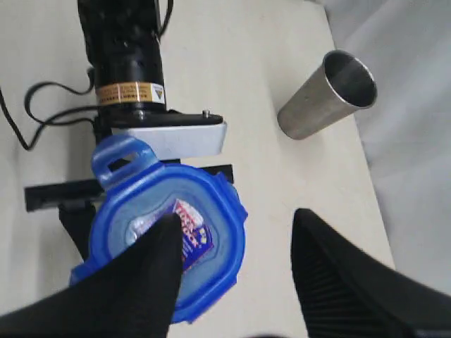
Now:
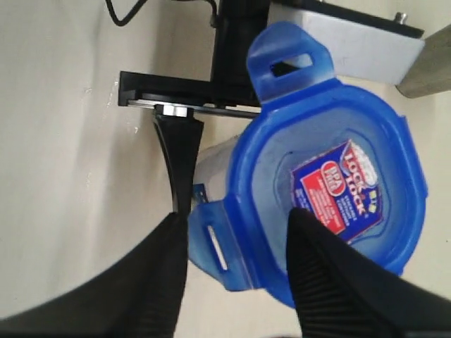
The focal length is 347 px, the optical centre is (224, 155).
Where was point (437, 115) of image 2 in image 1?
[327, 146]
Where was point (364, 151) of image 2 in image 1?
[190, 203]
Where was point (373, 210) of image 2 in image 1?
[204, 242]
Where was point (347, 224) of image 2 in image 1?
[186, 256]
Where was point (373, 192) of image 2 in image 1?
[202, 229]
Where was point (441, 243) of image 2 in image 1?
hidden
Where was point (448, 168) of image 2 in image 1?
[348, 187]
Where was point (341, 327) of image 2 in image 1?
on the gripper
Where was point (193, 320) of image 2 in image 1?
out of view
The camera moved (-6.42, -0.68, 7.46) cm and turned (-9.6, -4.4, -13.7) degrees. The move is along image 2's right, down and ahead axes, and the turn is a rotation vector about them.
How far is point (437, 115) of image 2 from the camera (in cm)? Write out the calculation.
Same point in image 1: (327, 146)
Lens distortion: small
With the camera's turn undone = (327, 146) rotated by (9.6, 4.4, 13.7) degrees = (364, 116)
Shift in x = 364 − 437 = -73 px
Pixels from centre = 364 − 224 = 140 px
Depth = (focal length × move right − pixels from centre × move ahead) ÷ shift = (347 × (-6.42) − 140 × 7.46) ÷ (-73) = (-2227.74 − 1044.4) ÷ (-73) = -3272.14 ÷ (-73) = 44.8 cm
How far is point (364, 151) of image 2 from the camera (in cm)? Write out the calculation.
Same point in image 1: (190, 203)
Lens distortion: small
With the camera's turn undone = (190, 203) rotated by (9.6, 4.4, 13.7) degrees = (213, 139)
Shift in x = 213 − 364 = -151 px
Pixels from centre = 213 − 224 = -11 px
Depth = (focal length × move right − pixels from centre × move ahead) ÷ shift = (347 × (-6.42) − (-11) × 7.46) ÷ (-151) = (-2227.74 − (-82.06)) ÷ (-151) = -2145.68 ÷ (-151) = 14.2 cm
